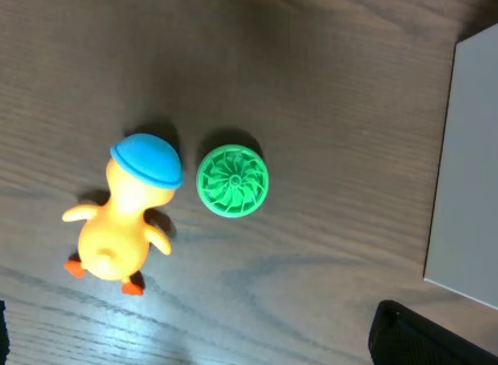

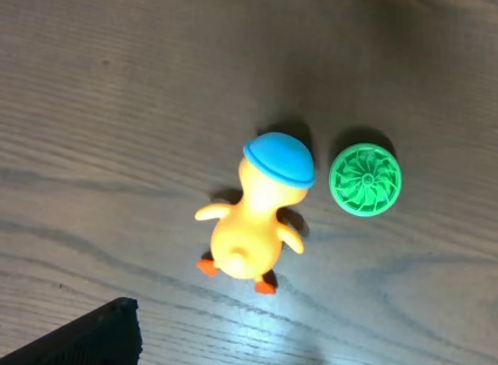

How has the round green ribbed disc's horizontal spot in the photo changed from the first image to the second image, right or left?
right
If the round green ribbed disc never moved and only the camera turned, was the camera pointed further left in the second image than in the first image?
yes
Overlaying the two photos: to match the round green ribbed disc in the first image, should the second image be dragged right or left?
left
